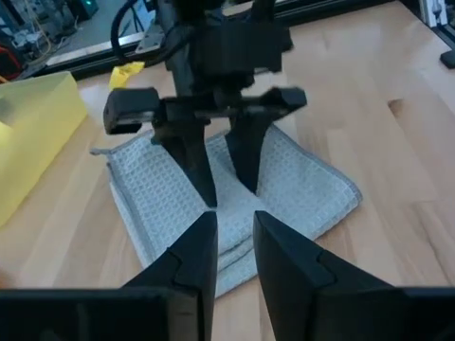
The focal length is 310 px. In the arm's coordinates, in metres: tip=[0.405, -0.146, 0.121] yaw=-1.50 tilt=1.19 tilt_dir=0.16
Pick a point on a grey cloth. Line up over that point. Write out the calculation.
Grey cloth: at (307, 194)
Spot straight below the gripper: below the image
Offset right in the image ≈ 0.048 m
Offset up in the image ≈ 0.117 m
Image right, in the arm's axes = (cos(yaw), sin(yaw)) = (cos(-1.50), sin(-1.50)) = (0.071, -0.997)
Image up, in the arm's axes = (-sin(yaw), cos(yaw)) = (0.997, 0.071)
Move = offset right · image right + offset up · image up = 0.048 · (0.071, -0.997) + 0.117 · (0.997, 0.071) = (0.120, -0.040) m
Goal = tip + move = (0.405, -0.146) + (0.120, -0.040) = (0.525, -0.186) m
Distance to move = √(0.120² + (-0.040)²) = 0.126 m
Lined up before moving (within 0.02 m)? 0.126 ≥ 0.02, so no
